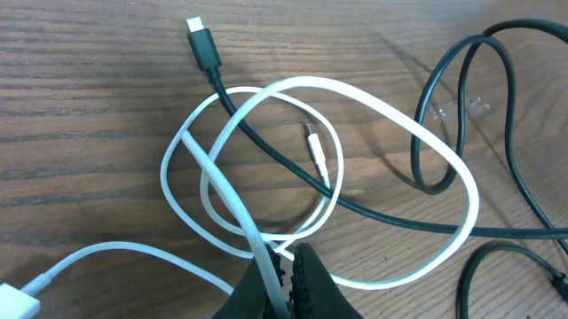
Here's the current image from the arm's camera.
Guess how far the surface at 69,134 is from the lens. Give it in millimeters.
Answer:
about 129 millimeters
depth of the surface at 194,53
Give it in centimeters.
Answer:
about 15.6 centimeters
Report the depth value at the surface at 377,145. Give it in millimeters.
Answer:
about 200 millimeters
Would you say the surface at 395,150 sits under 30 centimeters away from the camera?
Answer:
yes
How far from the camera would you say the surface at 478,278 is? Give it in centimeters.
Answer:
about 19.3 centimeters
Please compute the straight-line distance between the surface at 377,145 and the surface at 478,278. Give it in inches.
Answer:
about 4.4 inches
